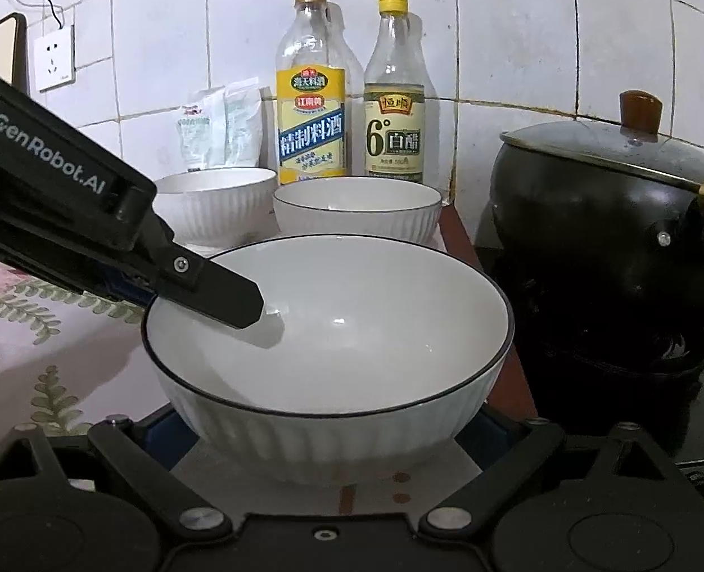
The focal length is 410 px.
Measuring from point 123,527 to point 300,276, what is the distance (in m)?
0.134

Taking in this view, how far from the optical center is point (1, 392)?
0.540 feet

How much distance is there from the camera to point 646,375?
245mm

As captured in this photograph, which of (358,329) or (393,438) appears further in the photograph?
(358,329)

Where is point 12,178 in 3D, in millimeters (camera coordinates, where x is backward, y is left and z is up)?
(-69, 76, 26)

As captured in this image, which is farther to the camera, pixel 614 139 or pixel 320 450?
pixel 614 139

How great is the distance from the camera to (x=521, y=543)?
0.159ft

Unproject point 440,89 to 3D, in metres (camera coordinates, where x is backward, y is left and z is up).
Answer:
(-0.449, -0.106, 0.231)

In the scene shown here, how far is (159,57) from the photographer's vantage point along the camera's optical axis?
45.8cm

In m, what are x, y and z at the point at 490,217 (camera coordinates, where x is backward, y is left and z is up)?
(-0.505, -0.174, 0.087)

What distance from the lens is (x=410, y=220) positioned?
0.241m

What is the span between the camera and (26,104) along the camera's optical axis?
2.63 inches

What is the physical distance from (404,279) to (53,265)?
148 millimetres

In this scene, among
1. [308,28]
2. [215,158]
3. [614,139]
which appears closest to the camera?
[614,139]

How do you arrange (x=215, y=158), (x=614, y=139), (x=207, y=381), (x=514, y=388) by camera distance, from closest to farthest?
(x=207, y=381)
(x=514, y=388)
(x=614, y=139)
(x=215, y=158)

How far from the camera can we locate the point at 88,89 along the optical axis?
48.2cm

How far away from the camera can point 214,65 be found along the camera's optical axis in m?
0.461

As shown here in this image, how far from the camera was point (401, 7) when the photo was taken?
375 millimetres

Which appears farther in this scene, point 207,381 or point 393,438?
point 207,381

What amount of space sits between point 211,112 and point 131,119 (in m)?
0.147

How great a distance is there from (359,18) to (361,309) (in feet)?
1.337

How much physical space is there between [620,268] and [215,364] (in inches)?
9.26

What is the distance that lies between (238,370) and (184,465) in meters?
0.044
